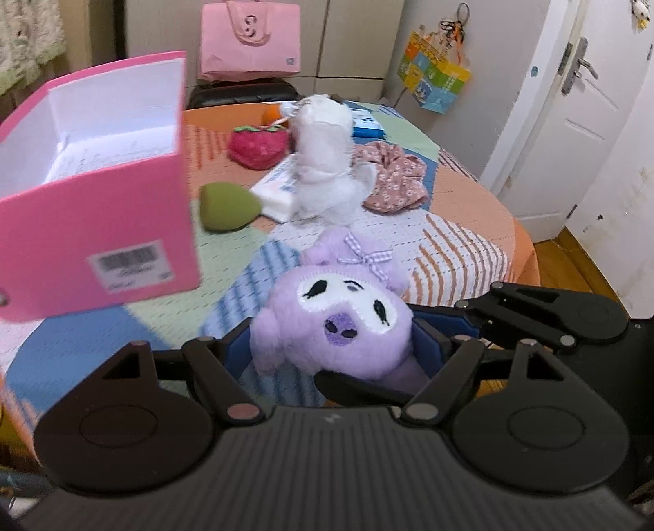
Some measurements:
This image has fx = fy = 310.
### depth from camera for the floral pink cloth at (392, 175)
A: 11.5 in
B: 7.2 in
A

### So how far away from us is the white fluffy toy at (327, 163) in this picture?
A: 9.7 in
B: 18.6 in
A

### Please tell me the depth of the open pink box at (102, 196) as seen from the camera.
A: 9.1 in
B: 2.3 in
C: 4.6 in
C

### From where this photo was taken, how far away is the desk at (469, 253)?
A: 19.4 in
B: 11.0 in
B

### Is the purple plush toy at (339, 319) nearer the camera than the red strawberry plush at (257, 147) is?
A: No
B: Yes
B

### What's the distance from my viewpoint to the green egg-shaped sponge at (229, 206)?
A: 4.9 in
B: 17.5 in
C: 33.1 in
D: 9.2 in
D

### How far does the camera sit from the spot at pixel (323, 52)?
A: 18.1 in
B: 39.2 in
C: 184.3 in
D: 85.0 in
B

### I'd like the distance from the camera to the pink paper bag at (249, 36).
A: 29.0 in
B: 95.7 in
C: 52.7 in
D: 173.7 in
A

